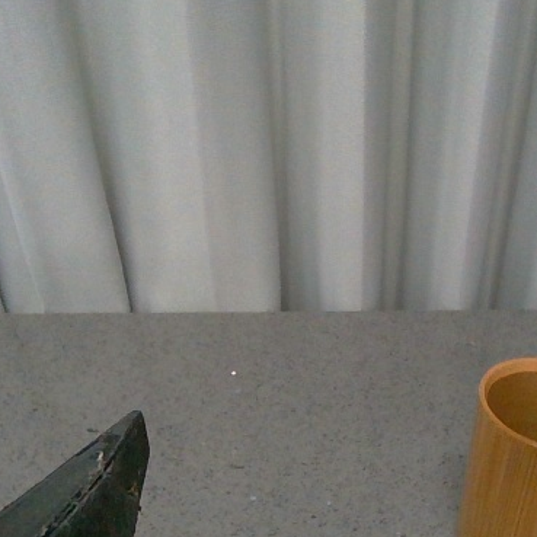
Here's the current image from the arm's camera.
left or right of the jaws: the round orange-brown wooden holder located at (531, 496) Right, no doubt.
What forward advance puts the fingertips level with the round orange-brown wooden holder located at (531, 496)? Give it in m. The round orange-brown wooden holder located at (531, 496) is 0.150 m ahead.
